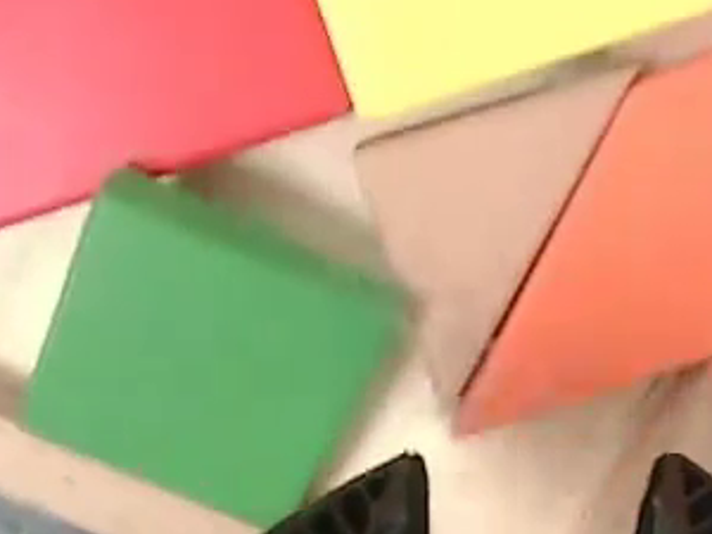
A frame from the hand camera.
sensor-to-spot at (217, 267) distance: 13.2 cm
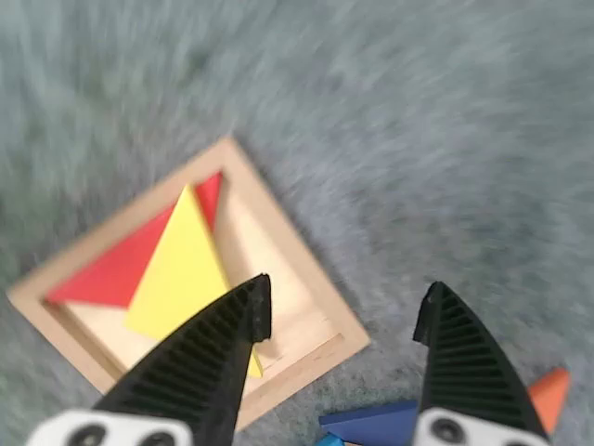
sensor-to-spot at (191, 125) distance: 18.9 cm
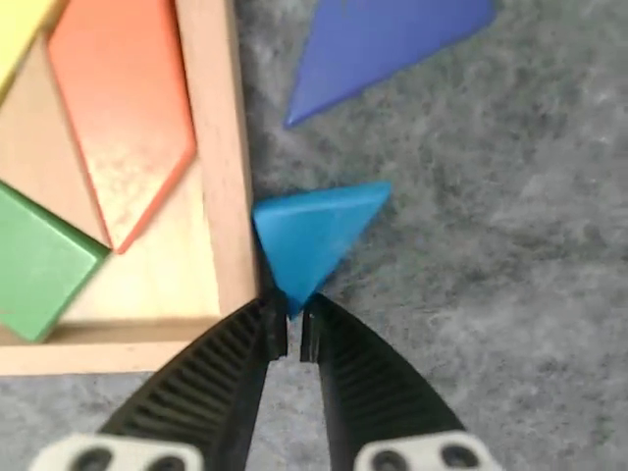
sensor-to-spot at (444, 392) distance: 13.5 cm
